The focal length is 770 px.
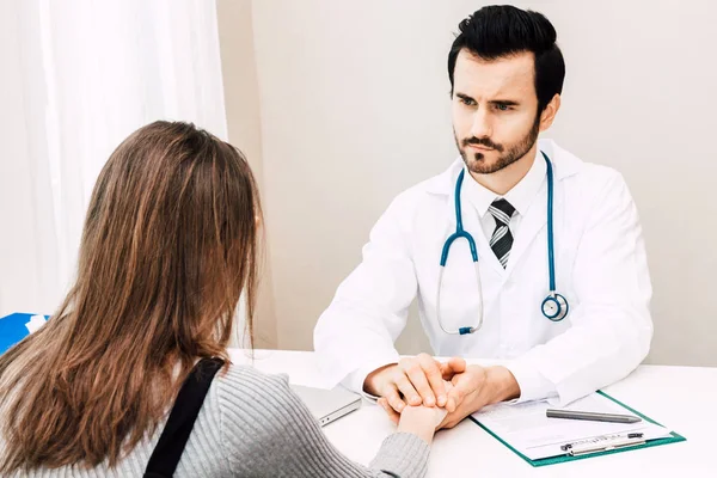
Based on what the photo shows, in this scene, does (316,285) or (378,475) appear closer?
(378,475)

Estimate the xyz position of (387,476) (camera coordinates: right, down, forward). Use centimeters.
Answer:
(4, 32, 105)

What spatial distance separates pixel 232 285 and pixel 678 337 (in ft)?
6.22

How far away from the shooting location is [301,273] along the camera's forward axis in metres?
2.73

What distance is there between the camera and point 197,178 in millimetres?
905

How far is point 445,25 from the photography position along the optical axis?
2.46m

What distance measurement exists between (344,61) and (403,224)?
33.1 inches

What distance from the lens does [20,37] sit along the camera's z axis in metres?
1.62

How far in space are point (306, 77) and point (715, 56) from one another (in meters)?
1.27

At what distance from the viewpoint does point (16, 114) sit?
5.36 ft

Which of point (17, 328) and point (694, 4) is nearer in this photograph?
point (17, 328)

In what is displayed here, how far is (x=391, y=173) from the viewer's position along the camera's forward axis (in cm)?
258

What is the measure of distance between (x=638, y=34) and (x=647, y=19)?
0.15 ft

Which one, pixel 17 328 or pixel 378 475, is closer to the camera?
pixel 378 475

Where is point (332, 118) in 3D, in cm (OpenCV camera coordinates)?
(-9, -40, 260)

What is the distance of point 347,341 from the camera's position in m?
1.59

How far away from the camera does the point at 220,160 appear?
3.06ft

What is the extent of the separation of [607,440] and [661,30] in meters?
1.53

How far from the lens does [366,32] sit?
2.53 m

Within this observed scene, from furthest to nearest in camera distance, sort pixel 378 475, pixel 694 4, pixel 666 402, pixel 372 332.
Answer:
pixel 694 4 → pixel 372 332 → pixel 666 402 → pixel 378 475

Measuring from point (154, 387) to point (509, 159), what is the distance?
1.23 m

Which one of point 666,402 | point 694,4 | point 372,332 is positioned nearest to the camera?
point 666,402

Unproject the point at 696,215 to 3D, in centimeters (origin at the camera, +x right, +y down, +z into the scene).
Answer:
(103, -7, 235)
